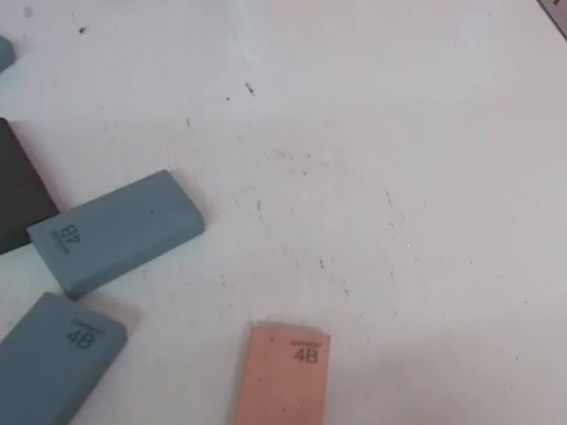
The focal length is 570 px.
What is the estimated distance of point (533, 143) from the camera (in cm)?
27.3

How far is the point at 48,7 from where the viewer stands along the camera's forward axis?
0.29 metres

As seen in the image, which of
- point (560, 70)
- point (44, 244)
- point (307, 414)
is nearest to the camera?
point (307, 414)

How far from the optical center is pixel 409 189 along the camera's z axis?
0.805 feet

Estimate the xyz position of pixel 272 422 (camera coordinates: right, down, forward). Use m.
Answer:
(-0.001, 0.056, 0.176)

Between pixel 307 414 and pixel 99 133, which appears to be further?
pixel 99 133

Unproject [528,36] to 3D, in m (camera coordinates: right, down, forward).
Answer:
(0.149, -0.103, 0.326)

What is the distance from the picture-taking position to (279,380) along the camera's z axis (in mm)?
183

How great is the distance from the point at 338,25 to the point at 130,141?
0.12 meters

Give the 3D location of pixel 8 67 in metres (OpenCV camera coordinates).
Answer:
(-0.099, -0.053, 0.263)

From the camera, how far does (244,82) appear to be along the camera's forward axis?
27.3 cm

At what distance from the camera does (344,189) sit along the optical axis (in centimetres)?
24.2

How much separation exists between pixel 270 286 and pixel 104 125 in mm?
90

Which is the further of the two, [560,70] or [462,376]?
[560,70]

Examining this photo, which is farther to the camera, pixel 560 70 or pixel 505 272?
pixel 560 70

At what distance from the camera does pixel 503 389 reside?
0.638 feet

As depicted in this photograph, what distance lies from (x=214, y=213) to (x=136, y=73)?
0.08 metres

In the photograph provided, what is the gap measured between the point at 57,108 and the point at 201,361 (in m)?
0.11

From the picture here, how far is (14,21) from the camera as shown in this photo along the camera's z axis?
0.916ft

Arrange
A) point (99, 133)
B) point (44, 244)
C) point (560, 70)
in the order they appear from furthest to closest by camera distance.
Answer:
point (560, 70), point (99, 133), point (44, 244)

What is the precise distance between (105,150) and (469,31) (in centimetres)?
20.4

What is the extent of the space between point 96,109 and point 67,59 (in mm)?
29

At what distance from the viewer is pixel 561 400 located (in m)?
0.19
